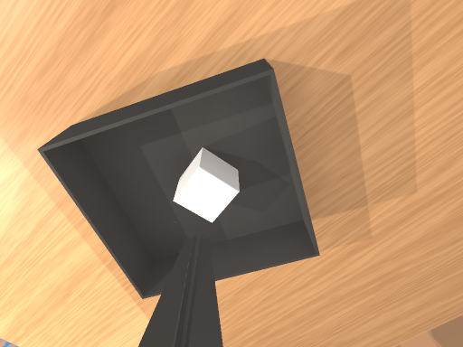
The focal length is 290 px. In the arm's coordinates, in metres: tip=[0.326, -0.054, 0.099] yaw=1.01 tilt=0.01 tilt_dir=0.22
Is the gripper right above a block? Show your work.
Block: pixel (207, 185)
Going straight down, the gripper lands at: (215, 116)
Error right in the picture: about -0.005 m
Error up in the picture: about -0.042 m
Picture right, in the arm's axes = (cos(yaw), sin(yaw)) = (cos(1.01), sin(1.01)) = (0.532, 0.847)
Picture up, in the arm's axes = (-sin(yaw), cos(yaw)) = (-0.847, 0.532)
Move = error right * picture right + error up * picture up = -0.005 * (0.532, 0.847) + (-0.042) * (-0.847, 0.532) = (0.033, -0.027) m
Goal = tip + move = (0.326, -0.054) + (0.033, -0.027) = (0.359, -0.081) m
Distance to move = sqrt(0.033^2 + (-0.027)^2) = 0.043 m
Lined up (within 0.02 m)? 0.043 >= 0.02, so no
